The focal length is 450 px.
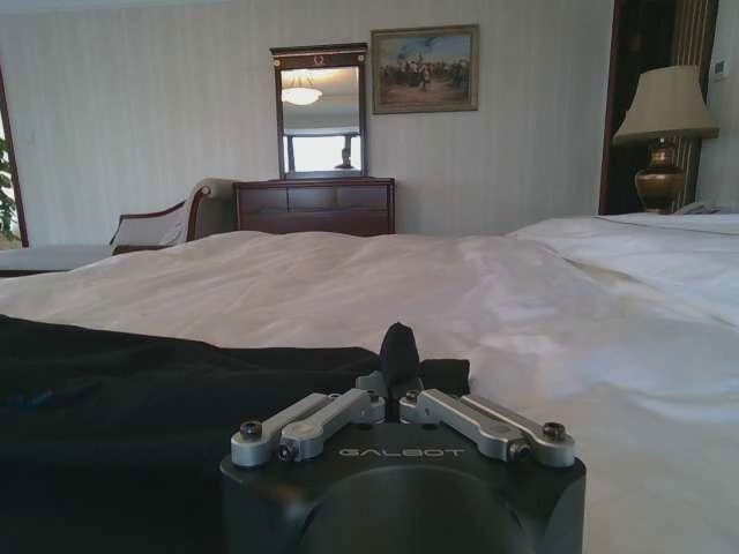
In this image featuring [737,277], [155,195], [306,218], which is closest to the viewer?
[737,277]

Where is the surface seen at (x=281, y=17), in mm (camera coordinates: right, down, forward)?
(-640, -2038, 3472)

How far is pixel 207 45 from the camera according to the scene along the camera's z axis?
140.41 inches

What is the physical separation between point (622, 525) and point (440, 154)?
11.587 ft

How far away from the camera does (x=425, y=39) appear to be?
339.7 centimetres

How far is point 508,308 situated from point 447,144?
10.307 ft

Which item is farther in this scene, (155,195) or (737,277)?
(155,195)

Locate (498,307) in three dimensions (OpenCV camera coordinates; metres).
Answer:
(0.190, 0.038, 0.640)

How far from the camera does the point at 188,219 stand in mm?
3067

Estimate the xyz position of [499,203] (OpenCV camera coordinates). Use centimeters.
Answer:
(107.1, -61.0, 357.3)

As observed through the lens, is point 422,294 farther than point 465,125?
No

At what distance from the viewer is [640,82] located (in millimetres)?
2164

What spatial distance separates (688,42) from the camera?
2.334 metres

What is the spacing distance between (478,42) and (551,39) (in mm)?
531

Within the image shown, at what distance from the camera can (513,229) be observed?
3.566m

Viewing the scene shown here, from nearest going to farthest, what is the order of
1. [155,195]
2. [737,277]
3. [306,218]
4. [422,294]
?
1. [737,277]
2. [422,294]
3. [306,218]
4. [155,195]

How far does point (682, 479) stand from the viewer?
0.886 feet

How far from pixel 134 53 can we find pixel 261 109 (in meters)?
1.139

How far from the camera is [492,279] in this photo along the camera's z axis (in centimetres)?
77.2

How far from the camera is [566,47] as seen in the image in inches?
130.64

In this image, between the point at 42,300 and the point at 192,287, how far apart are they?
0.719ft

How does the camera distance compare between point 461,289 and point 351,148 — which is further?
point 351,148

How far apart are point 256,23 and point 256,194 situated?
55.34 inches
